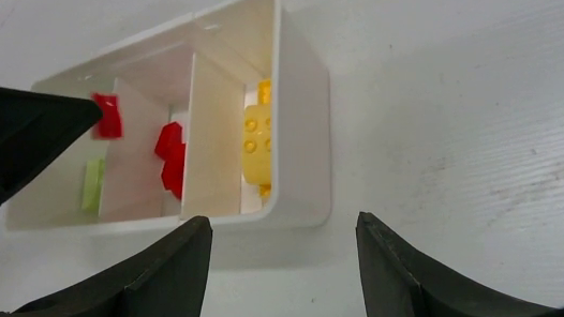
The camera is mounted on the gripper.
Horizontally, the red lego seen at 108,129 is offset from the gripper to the left.
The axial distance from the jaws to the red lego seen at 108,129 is 132 mm.
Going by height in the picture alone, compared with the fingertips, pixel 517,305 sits lower.
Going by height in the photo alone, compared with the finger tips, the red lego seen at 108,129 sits higher.
